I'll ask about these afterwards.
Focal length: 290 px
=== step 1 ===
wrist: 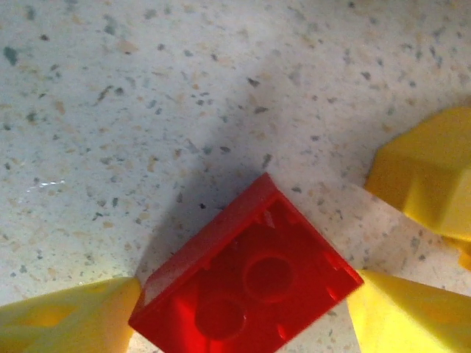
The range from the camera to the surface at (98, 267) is 8.9 centimeters.
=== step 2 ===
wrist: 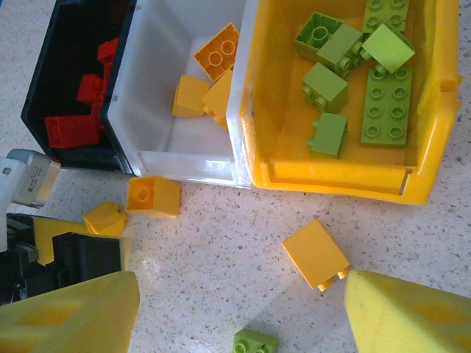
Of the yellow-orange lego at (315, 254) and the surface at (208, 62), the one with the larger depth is the surface at (208, 62).
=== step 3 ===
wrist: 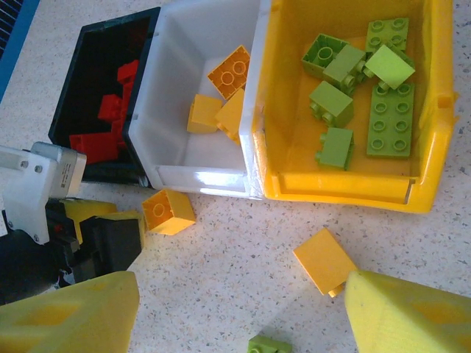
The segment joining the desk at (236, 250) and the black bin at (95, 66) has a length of 27.7 centimeters.
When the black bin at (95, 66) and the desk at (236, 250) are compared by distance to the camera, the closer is the desk.
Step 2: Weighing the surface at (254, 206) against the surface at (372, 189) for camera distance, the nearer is the surface at (372, 189).
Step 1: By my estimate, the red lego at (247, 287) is 6.8 centimeters from the camera.
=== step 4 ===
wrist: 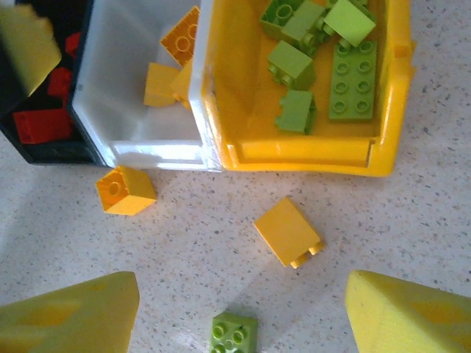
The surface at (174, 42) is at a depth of 27.2 centimeters.
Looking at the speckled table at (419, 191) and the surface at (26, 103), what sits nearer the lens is the speckled table at (419, 191).
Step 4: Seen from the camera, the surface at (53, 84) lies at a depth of 32.3 centimeters.
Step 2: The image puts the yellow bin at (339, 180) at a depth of 20.0 centimeters.
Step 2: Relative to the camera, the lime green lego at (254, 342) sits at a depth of 21.5 centimeters.
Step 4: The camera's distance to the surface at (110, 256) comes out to 29.3 centimeters.
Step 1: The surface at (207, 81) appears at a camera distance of 7.7 centimeters.
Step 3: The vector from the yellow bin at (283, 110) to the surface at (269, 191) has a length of 7.0 centimeters.
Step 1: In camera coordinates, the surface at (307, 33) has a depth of 7.5 centimeters.
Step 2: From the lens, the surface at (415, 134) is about 19.1 centimeters away.
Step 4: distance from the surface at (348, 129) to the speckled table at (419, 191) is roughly 6.7 centimeters
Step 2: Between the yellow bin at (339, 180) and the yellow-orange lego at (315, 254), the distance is 5.4 centimeters.
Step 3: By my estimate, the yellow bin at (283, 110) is 24.4 centimeters from the camera.
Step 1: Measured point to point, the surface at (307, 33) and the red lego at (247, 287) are 6.6 centimeters apart.
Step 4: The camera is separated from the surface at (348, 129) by 22.4 centimeters.
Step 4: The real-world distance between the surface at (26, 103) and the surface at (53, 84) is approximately 3.6 centimeters.
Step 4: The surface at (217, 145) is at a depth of 21.2 centimeters.
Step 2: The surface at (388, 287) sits 7.6 centimeters from the camera.
